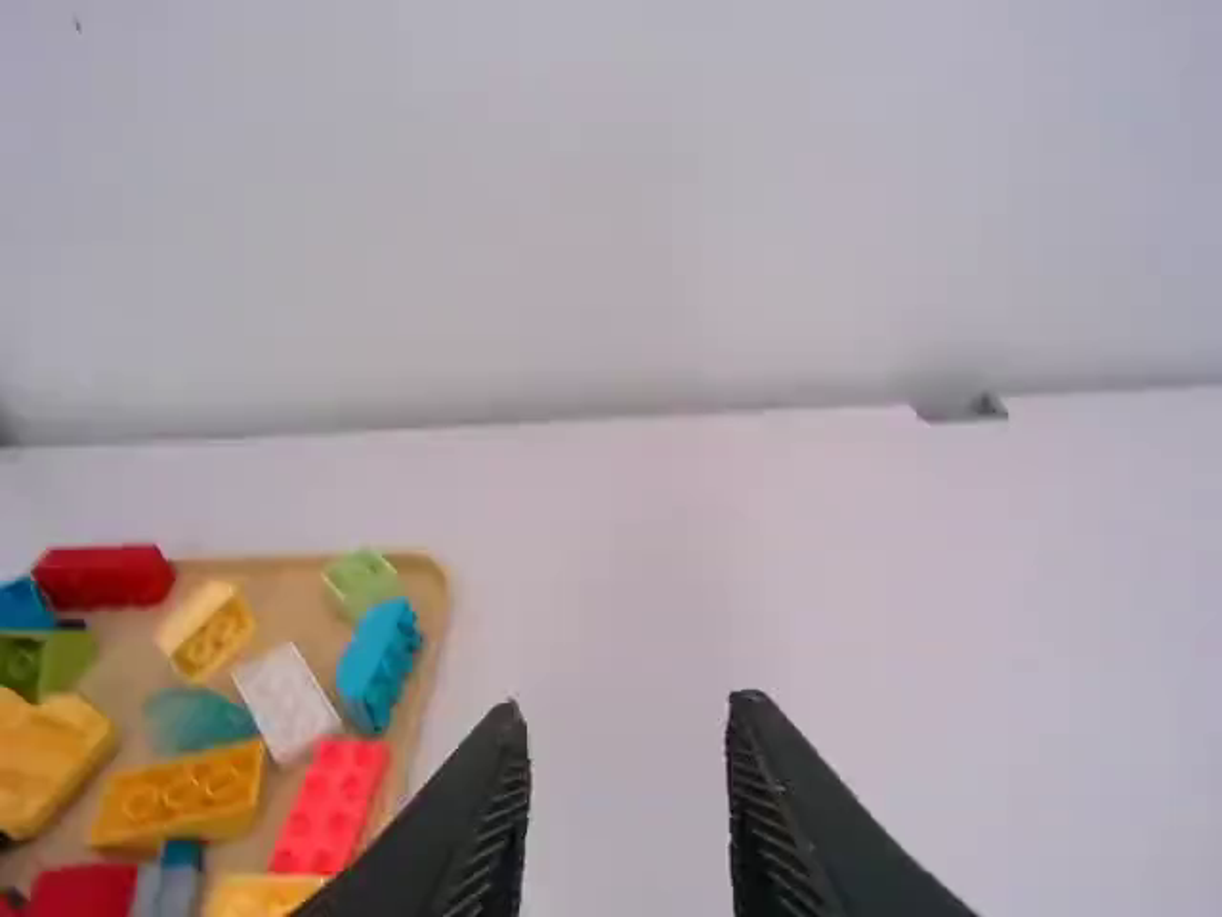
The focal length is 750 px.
the studded brick at (x=182, y=795) distance from viewpoint: 31.0 cm
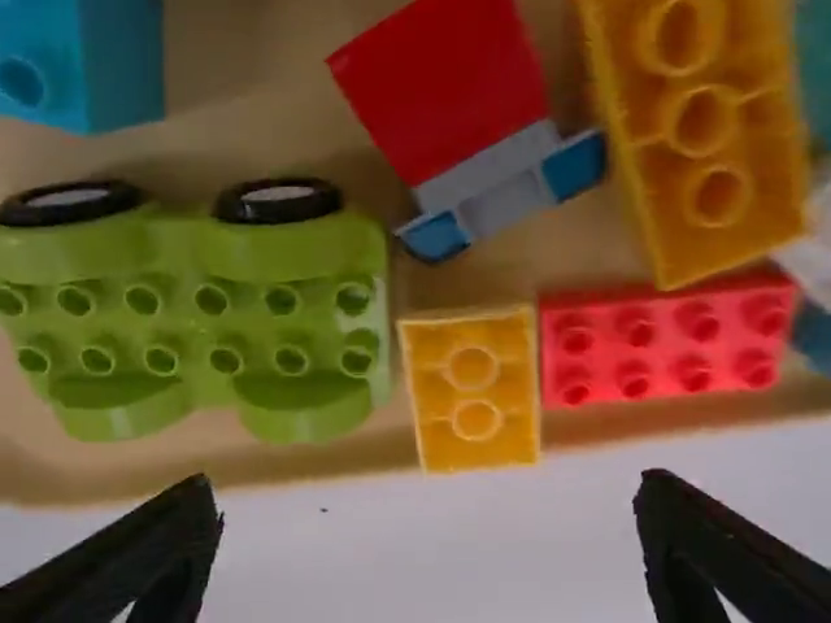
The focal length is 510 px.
the small yellow-orange block at (x=470, y=391) distance from viewpoint: 12.8 cm
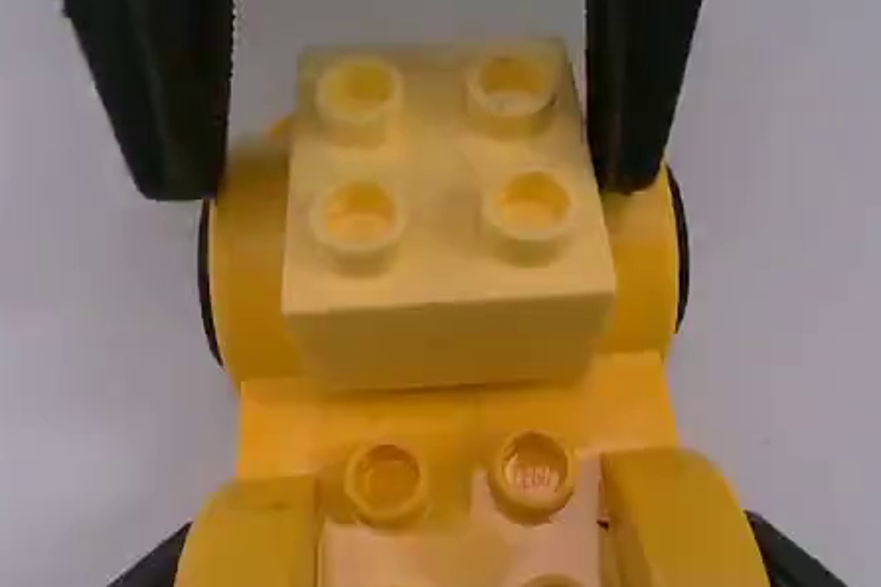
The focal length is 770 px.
the chassis at (x=273, y=425) distance from viewpoint: 9.1 cm
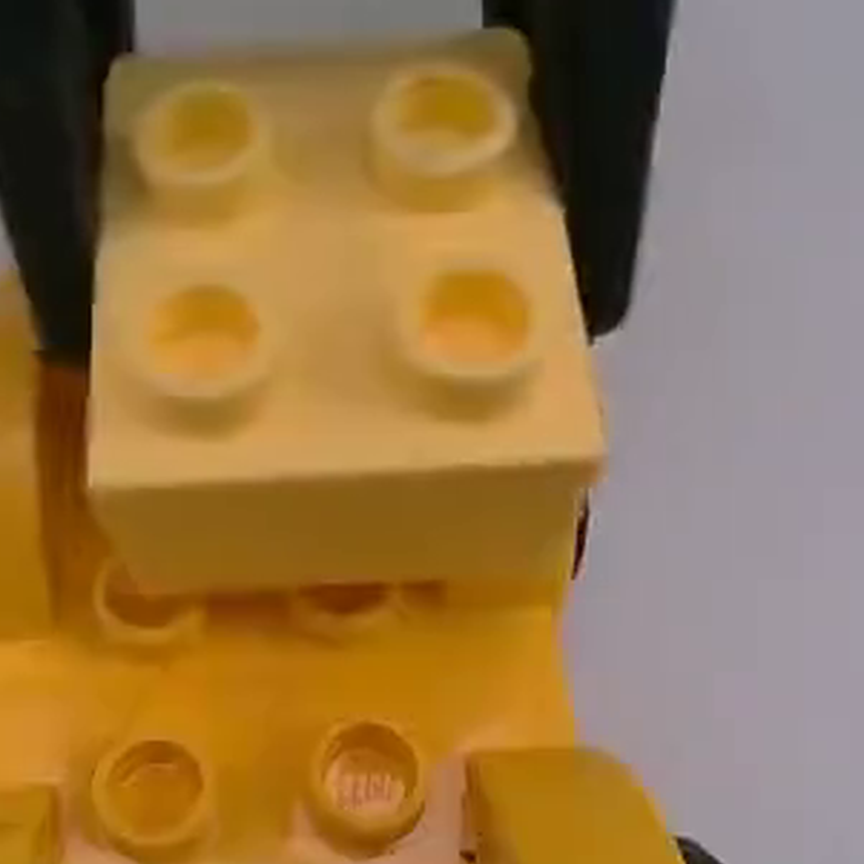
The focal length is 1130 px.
the pale yellow block at (x=343, y=429) distance from viewpoint: 7.1 cm
